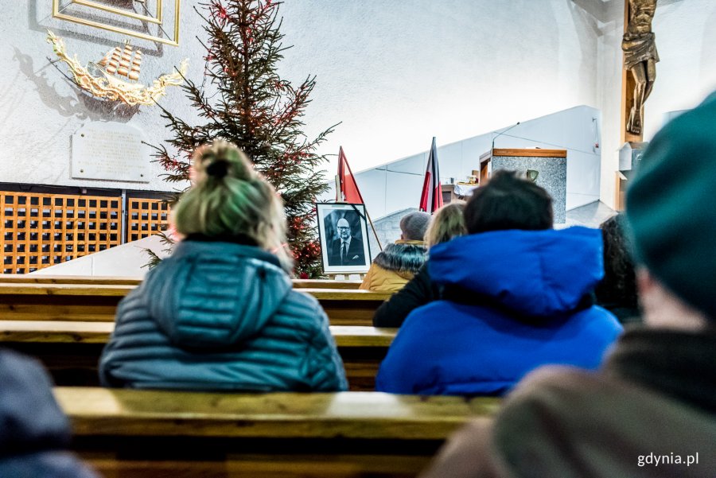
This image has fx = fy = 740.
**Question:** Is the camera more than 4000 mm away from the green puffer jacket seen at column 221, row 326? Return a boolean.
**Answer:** False

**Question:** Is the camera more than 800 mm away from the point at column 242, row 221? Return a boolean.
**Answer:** True

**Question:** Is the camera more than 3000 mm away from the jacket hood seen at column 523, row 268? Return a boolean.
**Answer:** False

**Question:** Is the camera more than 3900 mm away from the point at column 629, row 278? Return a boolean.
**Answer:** False

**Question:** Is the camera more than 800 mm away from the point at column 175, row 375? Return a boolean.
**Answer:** True

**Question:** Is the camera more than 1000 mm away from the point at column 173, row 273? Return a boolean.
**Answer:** True

